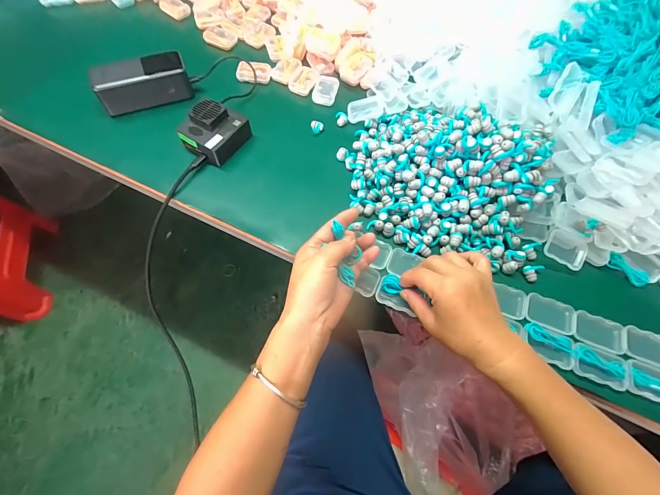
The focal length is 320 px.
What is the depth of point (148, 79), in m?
0.461
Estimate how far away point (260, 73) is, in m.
0.517
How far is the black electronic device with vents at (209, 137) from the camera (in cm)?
45.6
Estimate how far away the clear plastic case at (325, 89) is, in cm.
52.6
